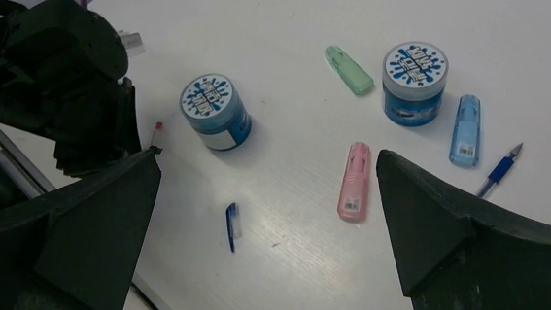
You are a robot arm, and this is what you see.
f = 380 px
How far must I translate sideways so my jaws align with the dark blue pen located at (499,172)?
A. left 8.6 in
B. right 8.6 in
B
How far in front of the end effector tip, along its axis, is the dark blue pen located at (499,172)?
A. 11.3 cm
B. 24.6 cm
A
